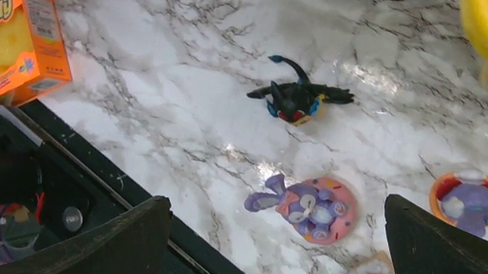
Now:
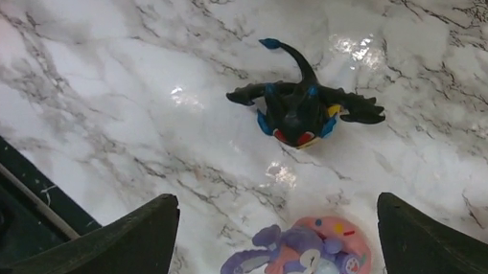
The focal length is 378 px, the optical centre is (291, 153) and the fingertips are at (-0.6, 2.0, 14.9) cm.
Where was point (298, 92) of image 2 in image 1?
[293, 86]
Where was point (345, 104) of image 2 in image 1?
[325, 93]
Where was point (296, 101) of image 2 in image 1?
[291, 91]
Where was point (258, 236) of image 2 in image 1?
[270, 182]
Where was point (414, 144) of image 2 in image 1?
[381, 121]
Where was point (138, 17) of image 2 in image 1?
[185, 49]
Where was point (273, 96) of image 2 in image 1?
[276, 88]
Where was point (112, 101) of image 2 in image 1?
[167, 109]
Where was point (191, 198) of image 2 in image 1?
[224, 175]
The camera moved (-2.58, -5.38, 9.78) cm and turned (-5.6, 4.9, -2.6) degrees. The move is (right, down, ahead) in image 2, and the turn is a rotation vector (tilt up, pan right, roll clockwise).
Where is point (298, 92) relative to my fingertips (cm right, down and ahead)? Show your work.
Match in image 1: (293, 86)
Lens distortion: small
Without the rotation = (293, 86) rotated by (5.6, -4.9, 2.6) degrees = (264, 46)
Disparity in y = 46 − 92 = -46 px
Pixels from centre = 46 − 153 = -107 px
Depth = (focal length × move down − pixels from centre × move ahead) / disparity = (378 × (-5.38) − (-107) × 9.78) / (-46) = (-2033.64 − (-1046.46)) / (-46) = -987.18 / (-46) = 21.5 cm
Right of the camera = (x − centre x) × depth / focal length = (298 − 291) × 21.5 / 378 = 0.4 cm
Down from the camera = (y − centre y) × depth / focal length = (92 − 153) × 21.5 / 378 = -3.5 cm
From the fingertips = (right, down, depth) − fingertips = (0.4, -3.5, 21.5) − (-0.6, 2.0, 14.9) = (1.0, -5.5, 6.6) cm
If I closed now, would that point be between the fingertips? no
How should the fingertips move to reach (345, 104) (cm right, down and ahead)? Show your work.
Match in image 1: (325, 93)
Lens distortion: small
Without the rotation = (325, 93) rotated by (5.6, -4.9, 2.6) degrees = (297, 56)
Disparity in x = 297 − 345 = -48 px
Pixels from centre = 297 − 291 = 6 px
Depth = (focal length × move right − pixels from centre × move ahead) / disparity = (378 × (-2.58) − 6 × 9.78) / (-48) = (-975.24 − 58.68) / (-48) = -1033.92 / (-48) = 21.5 cm
Right of the camera = (x − centre x) × depth / focal length = (345 − 291) × 21.5 / 378 = 3.1 cm
Down from the camera = (y − centre y) × depth / focal length = (104 − 153) × 21.5 / 378 = -2.8 cm
From the fingertips = (right, down, depth) − fingertips = (3.1, -2.8, 21.5) − (-0.6, 2.0, 14.9) = (3.7, -4.8, 6.6) cm
If I closed now, would that point be between the fingertips? no
